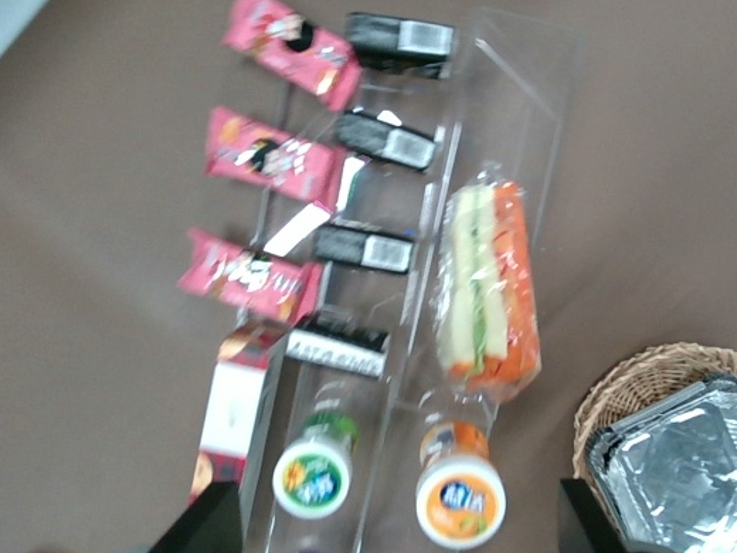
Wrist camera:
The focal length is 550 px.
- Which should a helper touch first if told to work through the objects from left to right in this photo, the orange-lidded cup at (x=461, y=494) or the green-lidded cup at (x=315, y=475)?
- The green-lidded cup.
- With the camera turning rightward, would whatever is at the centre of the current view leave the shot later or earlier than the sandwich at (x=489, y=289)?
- Earlier.
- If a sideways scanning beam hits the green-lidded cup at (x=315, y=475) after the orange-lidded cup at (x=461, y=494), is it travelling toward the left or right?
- Left.
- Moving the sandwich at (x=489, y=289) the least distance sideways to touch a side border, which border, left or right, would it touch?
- Right.
